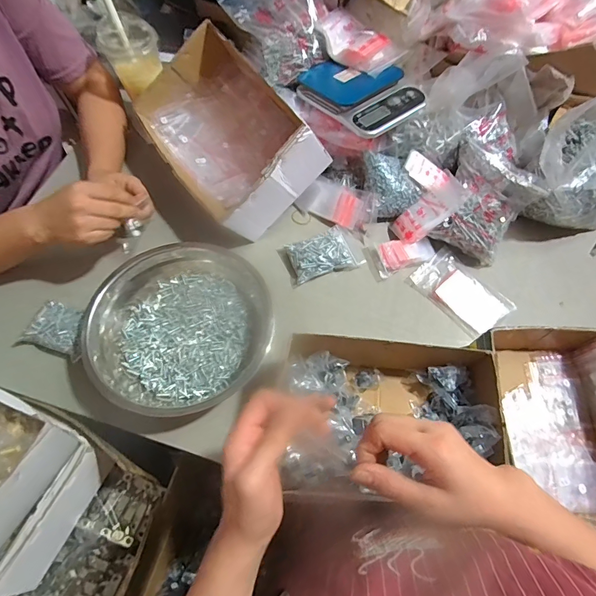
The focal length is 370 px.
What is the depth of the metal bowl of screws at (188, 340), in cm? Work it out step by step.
Endpoints: (80, 332), (273, 332)
Real size: about 28.1 cm
Apparent size = 273 - 80 = 193 px
Depth = focal length * real size / apparent size = 370 * 28.1 / 193 = 53.9 cm
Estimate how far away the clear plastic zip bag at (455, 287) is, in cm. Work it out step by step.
Endpoints: (423, 263), (497, 323)
Real size: about 15.9 cm
Apparent size = sqrt((497 - 423)^2 + (323 - 263)^2) = 95 px
Depth = focal length * real size / apparent size = 370 * 15.9 / 95 = 61.9 cm
